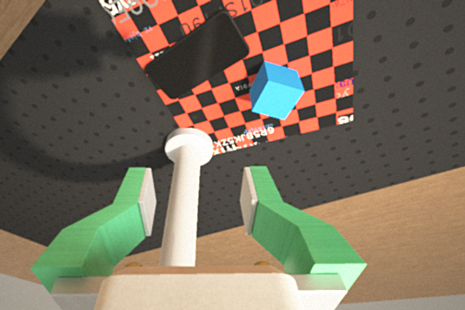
Compute the distance along the gripper's forward axis from the finger tips to the phone near column 198, row 56. I need it in inches. Roughly is fine. Just the number.

11

Straight-line distance, gripper fingertips to the block near column 275, row 90 (inches)? Roughly is fine. Just the number.

10

Where's point column 435, row 38 relative to the claw, left or right?

right

Which is in closer range of the fingertips, point column 118, row 12 or point column 402, row 8?

point column 118, row 12

From where this photo was taken, how far away is point column 435, row 38 (inches)? Roughly is fine. Just the number.

13

